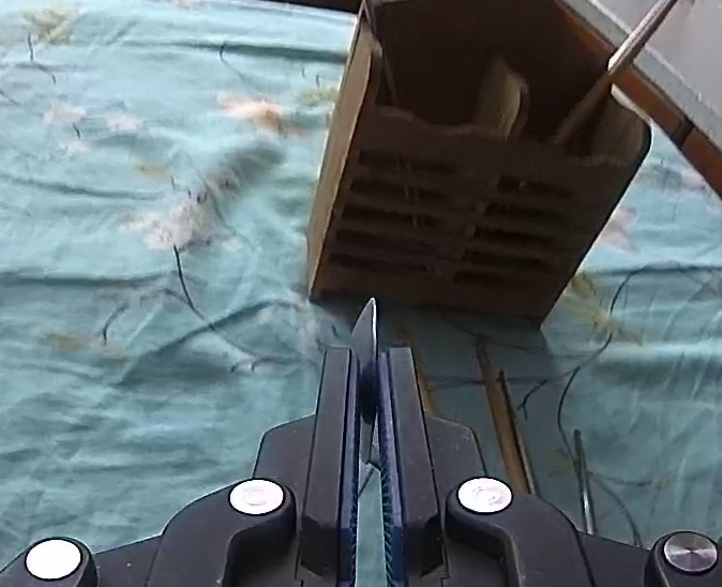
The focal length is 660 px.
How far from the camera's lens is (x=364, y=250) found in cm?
32.9

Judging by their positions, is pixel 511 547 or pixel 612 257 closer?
pixel 511 547

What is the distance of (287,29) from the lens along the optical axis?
21.97 inches

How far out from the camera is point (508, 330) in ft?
1.218

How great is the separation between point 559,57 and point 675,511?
0.249 meters

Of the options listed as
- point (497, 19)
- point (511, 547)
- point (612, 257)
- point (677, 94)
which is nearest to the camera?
point (511, 547)

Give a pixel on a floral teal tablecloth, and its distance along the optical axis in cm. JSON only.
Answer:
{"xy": [16, 238], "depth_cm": 31.2}

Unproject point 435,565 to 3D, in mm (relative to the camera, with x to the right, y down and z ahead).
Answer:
(10, 37, 84)

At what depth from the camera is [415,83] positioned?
32.0 cm

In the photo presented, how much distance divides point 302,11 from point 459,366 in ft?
1.370

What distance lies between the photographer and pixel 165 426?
0.272m

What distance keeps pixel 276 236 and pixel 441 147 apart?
125 mm

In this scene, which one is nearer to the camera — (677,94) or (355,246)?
(355,246)

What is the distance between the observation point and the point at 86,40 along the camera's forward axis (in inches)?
18.30

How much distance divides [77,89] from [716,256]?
1.683 feet

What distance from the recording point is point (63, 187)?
1.144ft

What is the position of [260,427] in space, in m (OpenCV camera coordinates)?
(-0.044, 0.060, 0.285)

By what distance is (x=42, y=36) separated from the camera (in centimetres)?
45.2
